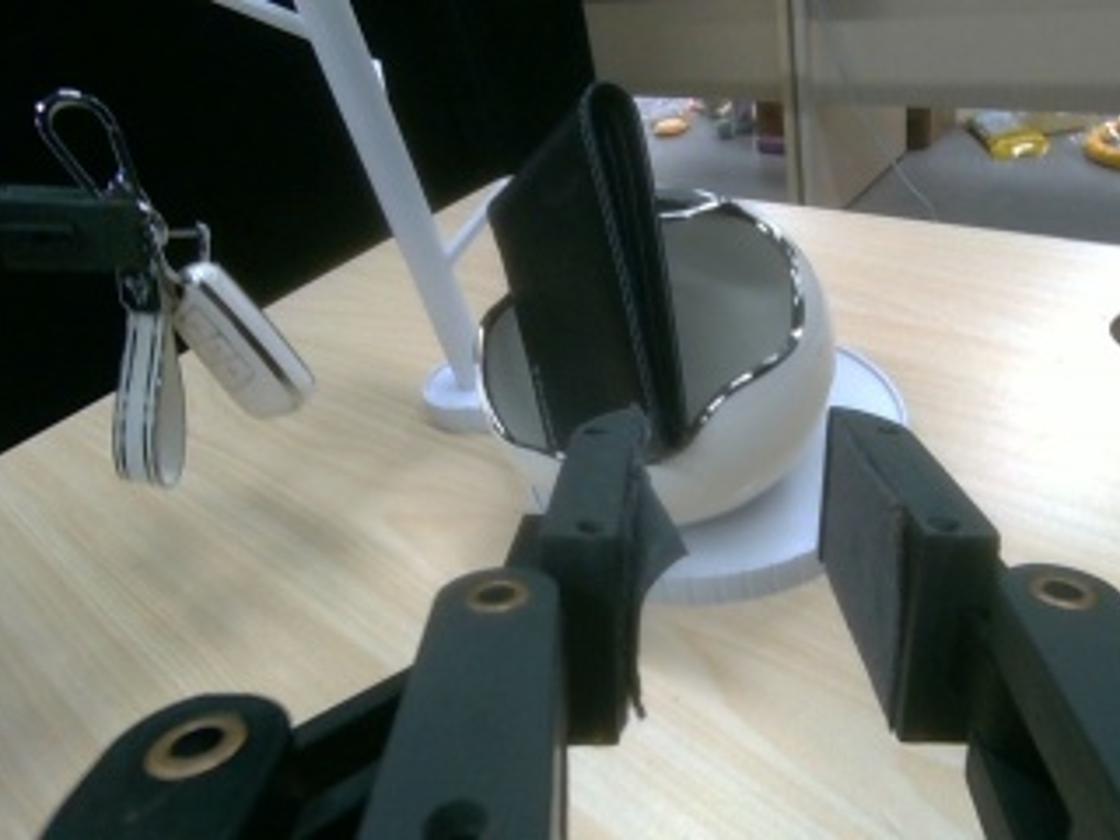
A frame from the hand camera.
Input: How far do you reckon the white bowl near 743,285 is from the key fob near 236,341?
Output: 20.3 cm
